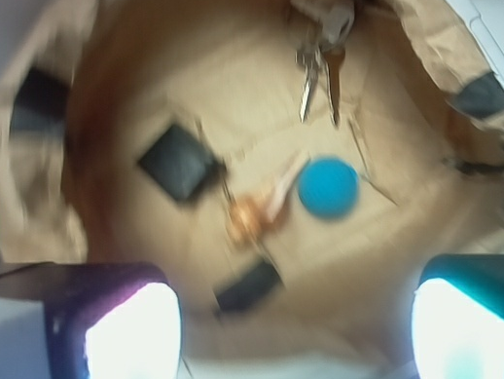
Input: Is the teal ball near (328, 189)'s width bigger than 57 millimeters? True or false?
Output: false
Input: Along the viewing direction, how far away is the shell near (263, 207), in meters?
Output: 0.226
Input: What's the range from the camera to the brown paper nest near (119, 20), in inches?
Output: 7.3
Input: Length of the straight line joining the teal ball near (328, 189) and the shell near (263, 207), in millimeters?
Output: 48
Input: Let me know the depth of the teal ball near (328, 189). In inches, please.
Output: 8.3
